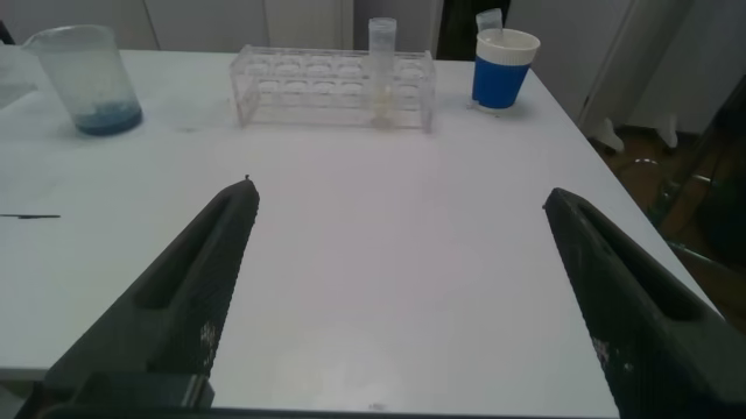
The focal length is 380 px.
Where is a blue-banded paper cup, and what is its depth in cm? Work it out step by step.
Pixel: (506, 54)
Opposite edges: (502, 108), (509, 29)
Span in pixels = sqrt((509 - 502)^2 + (108 - 29)^2) = 79 px
Physical span ≈ 10.4 cm
Distance from the camera = focal length * physical span / span in pixels = 380 * 10.4 / 79 = 50.0 cm
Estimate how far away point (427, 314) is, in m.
0.281
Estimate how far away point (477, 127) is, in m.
0.484
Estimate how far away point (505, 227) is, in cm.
35.1
